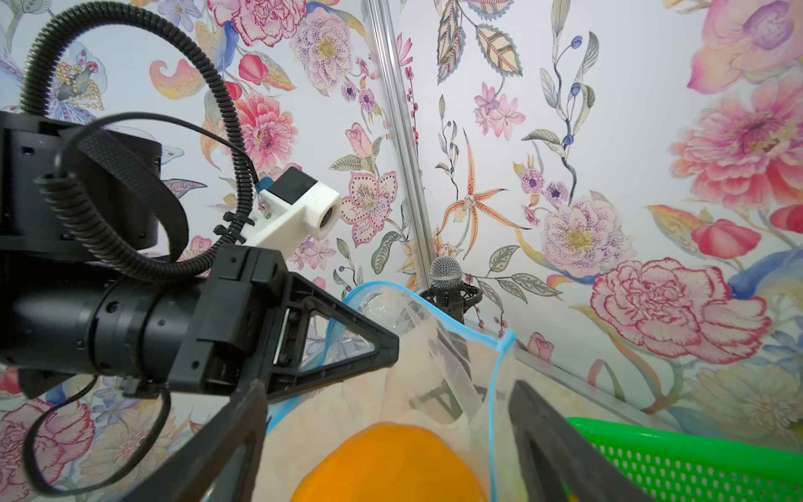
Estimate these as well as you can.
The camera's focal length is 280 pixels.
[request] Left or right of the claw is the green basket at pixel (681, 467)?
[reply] Right!
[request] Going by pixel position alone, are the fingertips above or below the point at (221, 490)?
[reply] The fingertips appear above the point at (221, 490) in the 2D image.
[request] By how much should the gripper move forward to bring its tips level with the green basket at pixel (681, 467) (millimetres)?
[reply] 86 mm along the approach axis.
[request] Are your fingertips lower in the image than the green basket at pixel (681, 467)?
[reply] No.
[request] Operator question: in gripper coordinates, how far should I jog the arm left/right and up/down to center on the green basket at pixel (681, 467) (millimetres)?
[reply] It's 268 mm to the right and 205 mm down in the gripper's frame.
